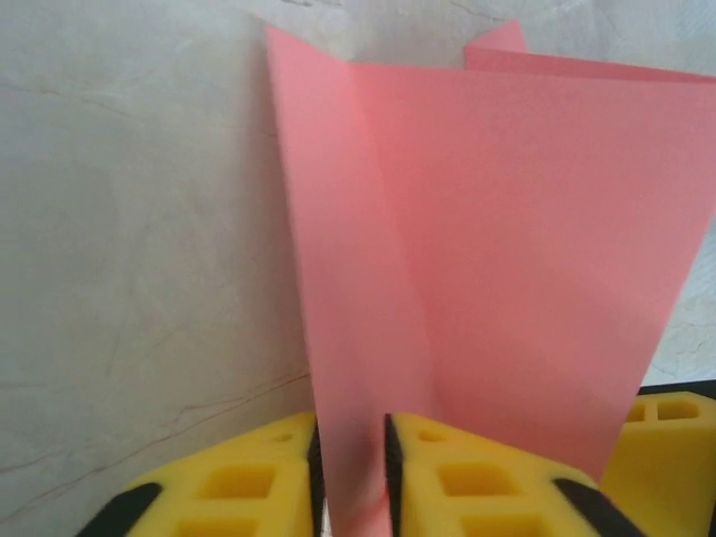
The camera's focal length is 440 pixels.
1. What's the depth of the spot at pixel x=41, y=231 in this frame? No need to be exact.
approx. 0.07 m
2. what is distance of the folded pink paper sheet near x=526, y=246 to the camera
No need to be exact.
approx. 0.10 m
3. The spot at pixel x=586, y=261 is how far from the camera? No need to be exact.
approx. 0.10 m
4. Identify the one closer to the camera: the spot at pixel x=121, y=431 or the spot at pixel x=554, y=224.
the spot at pixel x=121, y=431
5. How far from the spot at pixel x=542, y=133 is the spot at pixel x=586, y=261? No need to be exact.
approx. 0.03 m
